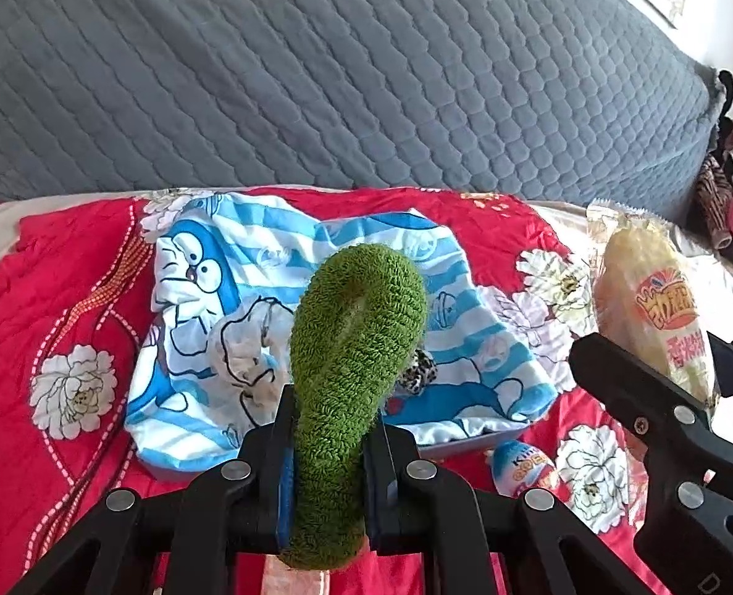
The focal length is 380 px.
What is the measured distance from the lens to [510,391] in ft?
0.934

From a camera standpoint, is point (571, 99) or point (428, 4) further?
point (571, 99)

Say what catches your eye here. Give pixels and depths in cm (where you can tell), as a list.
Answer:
- green fuzzy hair band (350, 363)
- blue-and-white cartoon-print box (240, 319): 27.8 cm
- chocolate egg (520, 468): 24.9 cm
- grey quilted headboard (277, 60): 47.0 cm

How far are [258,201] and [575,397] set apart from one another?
36.8 centimetres

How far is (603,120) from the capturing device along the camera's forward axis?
68.5 centimetres

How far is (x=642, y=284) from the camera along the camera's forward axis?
0.326 feet

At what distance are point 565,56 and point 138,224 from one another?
31.93 inches

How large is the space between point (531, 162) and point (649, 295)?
712mm

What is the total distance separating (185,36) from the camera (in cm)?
40.0

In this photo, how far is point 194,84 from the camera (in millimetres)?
449

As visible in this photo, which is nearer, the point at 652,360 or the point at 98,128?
the point at 652,360

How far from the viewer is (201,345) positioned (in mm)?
311

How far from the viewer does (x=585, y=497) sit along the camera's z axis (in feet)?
0.855

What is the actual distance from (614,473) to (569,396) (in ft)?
0.304

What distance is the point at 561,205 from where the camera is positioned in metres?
0.746

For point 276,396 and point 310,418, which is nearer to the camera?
point 310,418

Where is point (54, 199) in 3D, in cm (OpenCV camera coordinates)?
(-47.8, -15.4, 43.0)

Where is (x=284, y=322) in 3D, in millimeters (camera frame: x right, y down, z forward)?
(-64, 20, 292)
